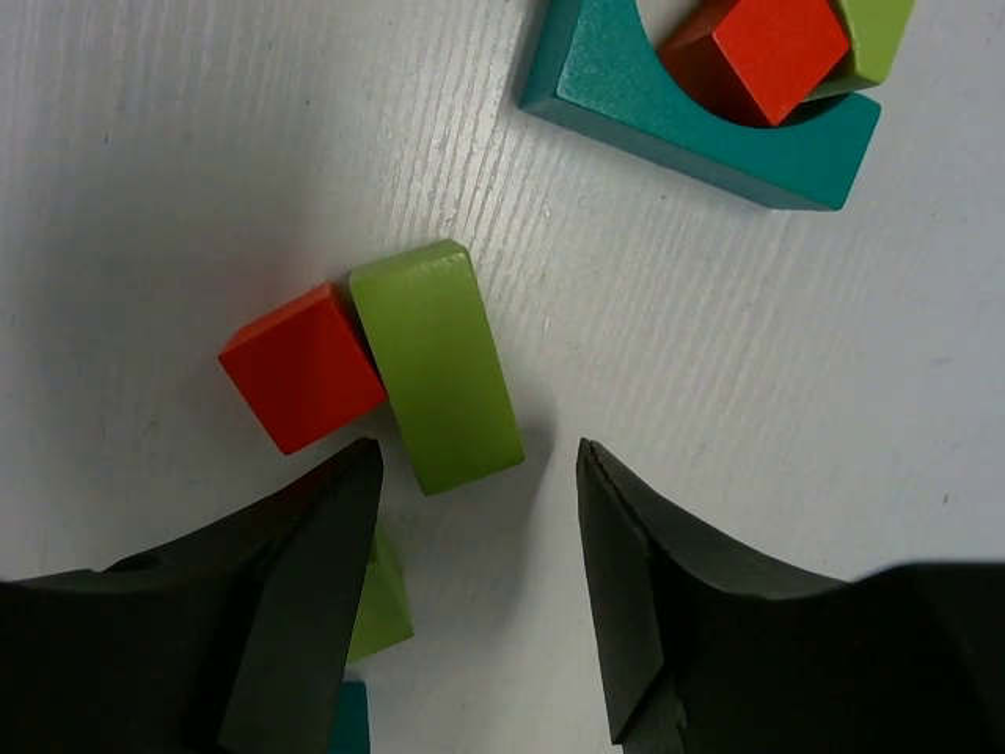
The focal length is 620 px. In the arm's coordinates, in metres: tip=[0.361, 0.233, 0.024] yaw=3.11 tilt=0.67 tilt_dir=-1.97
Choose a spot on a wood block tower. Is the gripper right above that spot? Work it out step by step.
Wood block tower: at (621, 95)
Spot straight below the gripper: (476, 454)
Gap right in the image ≈ 0.026 m
Gap up in the image ≈ 0.080 m
Image right, in the arm's axes = (cos(yaw), sin(yaw)) = (cos(3.11), sin(3.11)) = (-1.000, 0.032)
Image up, in the arm's axes = (-sin(yaw), cos(yaw)) = (-0.032, -1.000)
Move = gap right × image right + gap up × image up = 0.026 × (-1.000, 0.032) + 0.080 × (-0.032, -1.000) = (-0.029, -0.079) m
Goal = tip + move = (0.361, 0.233) + (-0.029, -0.079) = (0.332, 0.154) m
Length of the move = √((-0.029)² + (-0.079)²) = 0.084 m
Lined up (within 0.02 m)? 0.084 ≥ 0.02, so no
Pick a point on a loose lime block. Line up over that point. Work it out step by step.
Loose lime block: at (435, 365)
Spot straight below the gripper: (476, 454)
Gap right in the image ≈ -0.011 m
Gap up in the image ≈ 0.027 m
Image right, in the arm's axes = (cos(yaw), sin(yaw)) = (cos(3.11), sin(3.11)) = (-1.000, 0.032)
Image up, in the arm's axes = (-sin(yaw), cos(yaw)) = (-0.032, -1.000)
Move = gap right × image right + gap up × image up = -0.011 × (-1.000, 0.032) + 0.027 × (-0.032, -1.000) = (0.010, -0.027) m
Goal = tip + move = (0.361, 0.233) + (0.010, -0.027) = (0.371, 0.206) m
Length of the move = √(0.010² + (-0.027)²) = 0.029 m
Lined up already (within 0.02 m)? 0.029 ≥ 0.02, so no
